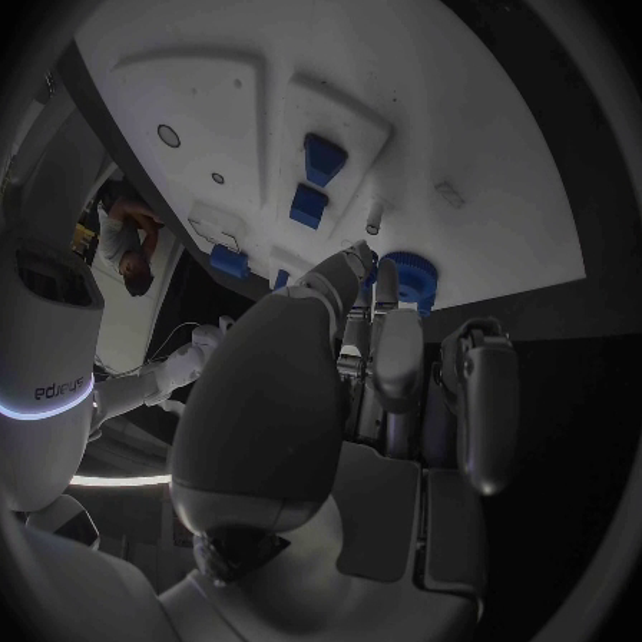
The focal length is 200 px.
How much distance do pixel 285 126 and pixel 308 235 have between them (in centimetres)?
9.8

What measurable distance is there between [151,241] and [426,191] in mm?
1560

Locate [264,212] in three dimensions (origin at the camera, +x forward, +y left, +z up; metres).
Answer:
(0.182, 0.057, 0.088)

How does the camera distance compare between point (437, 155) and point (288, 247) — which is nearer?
point (437, 155)

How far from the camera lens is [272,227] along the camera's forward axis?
200 mm

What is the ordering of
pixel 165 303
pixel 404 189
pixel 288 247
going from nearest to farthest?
pixel 404 189, pixel 288 247, pixel 165 303

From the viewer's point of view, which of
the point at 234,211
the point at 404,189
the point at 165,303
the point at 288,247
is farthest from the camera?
the point at 165,303

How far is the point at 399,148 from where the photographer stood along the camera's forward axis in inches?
3.32

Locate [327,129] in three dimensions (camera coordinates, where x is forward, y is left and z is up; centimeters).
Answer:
(8.1, -0.4, 7.8)

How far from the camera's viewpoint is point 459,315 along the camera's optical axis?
0.749 ft

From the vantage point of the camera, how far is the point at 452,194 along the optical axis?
0.092 meters

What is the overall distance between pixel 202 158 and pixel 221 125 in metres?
0.042

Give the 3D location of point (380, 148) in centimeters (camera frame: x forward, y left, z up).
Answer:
(8.1, -3.0, 7.0)

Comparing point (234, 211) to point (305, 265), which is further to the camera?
point (305, 265)

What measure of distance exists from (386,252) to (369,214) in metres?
0.055

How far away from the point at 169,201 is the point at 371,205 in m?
0.265

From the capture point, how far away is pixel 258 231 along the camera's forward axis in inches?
8.61

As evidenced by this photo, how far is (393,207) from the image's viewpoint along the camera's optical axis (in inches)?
4.89

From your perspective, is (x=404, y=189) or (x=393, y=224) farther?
(x=393, y=224)

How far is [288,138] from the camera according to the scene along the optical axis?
0.091 metres

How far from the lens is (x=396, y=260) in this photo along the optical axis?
0.545 feet

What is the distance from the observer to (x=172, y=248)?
122.0 cm

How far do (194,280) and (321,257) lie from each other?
51.95 inches
